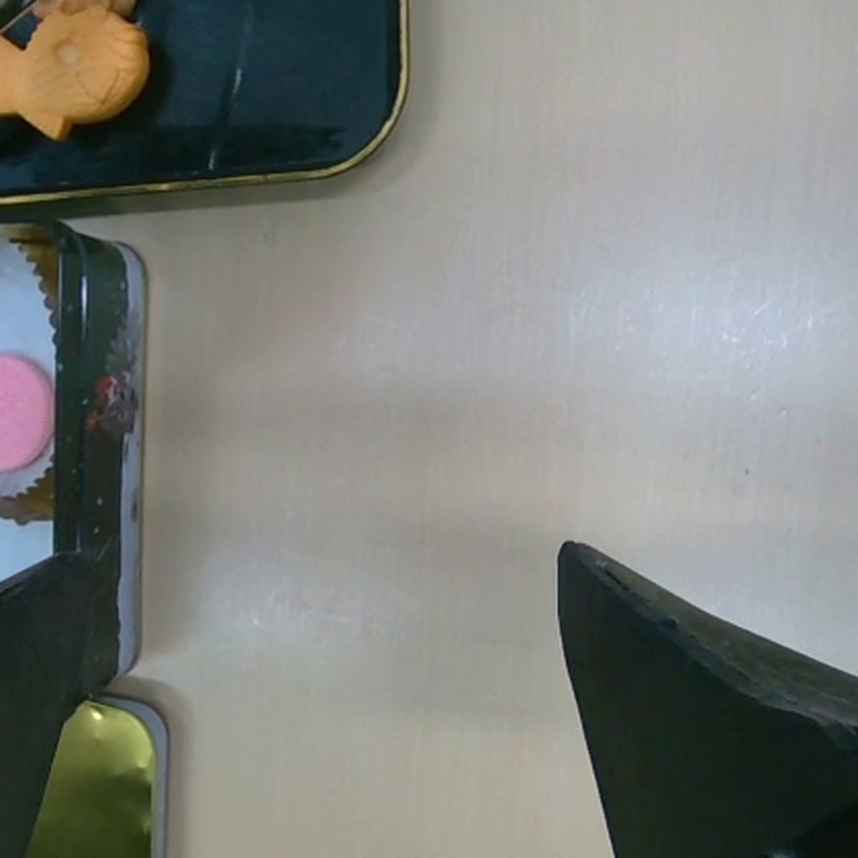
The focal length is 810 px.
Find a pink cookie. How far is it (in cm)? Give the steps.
Position in the image: (3, 413)
Opposite edges: (0, 356), (0, 470)
Size in the image = 470 - 356 = 114 px
Physical size ≈ 4.3 cm
Distance from the camera = focal length × physical size / size in the image = 810 × 4.3 / 114 = 30.6 cm
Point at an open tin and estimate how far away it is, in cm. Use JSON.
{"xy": [94, 376], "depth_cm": 26.9}
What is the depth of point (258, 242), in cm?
29.1
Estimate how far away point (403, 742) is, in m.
0.297
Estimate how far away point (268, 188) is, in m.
0.289
